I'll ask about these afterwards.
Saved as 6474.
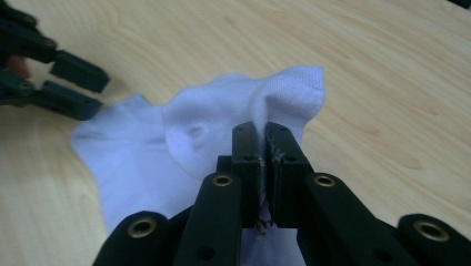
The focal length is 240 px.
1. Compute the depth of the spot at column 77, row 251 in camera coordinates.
0.165m.
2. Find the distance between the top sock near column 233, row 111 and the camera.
0.108m.
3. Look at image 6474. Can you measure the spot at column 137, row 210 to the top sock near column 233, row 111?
0.116m.
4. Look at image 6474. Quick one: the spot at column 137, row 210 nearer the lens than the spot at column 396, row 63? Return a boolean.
True
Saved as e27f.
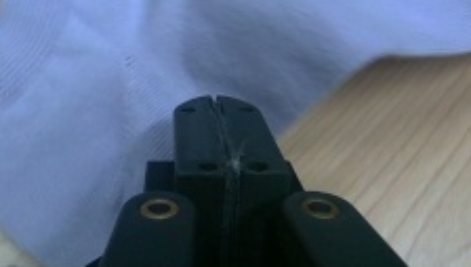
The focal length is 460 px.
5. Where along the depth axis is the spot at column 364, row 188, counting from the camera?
0.118m.
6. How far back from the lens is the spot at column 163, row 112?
0.099m.
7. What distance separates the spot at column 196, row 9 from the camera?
0.110m.
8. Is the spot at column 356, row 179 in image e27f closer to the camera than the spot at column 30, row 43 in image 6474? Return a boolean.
True
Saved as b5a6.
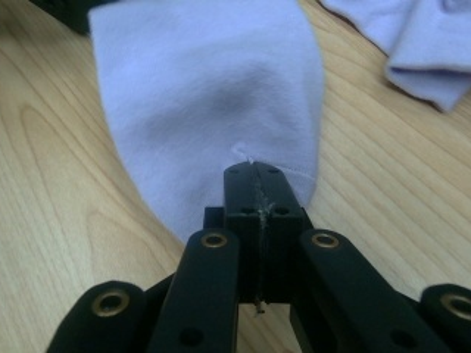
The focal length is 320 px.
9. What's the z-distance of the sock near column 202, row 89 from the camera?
0.097m.
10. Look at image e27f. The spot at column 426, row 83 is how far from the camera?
0.133m.
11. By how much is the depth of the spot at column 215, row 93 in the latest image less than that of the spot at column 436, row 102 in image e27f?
0.034m.
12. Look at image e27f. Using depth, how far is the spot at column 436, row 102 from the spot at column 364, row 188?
0.034m.
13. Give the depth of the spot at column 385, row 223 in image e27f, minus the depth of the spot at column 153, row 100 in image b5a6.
0.020m.
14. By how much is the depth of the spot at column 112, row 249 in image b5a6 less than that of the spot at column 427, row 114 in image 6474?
0.120m.
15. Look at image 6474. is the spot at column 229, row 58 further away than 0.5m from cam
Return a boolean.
False
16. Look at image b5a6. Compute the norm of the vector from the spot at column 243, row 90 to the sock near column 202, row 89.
0.013m.
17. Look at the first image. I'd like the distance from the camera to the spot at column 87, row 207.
0.180m.
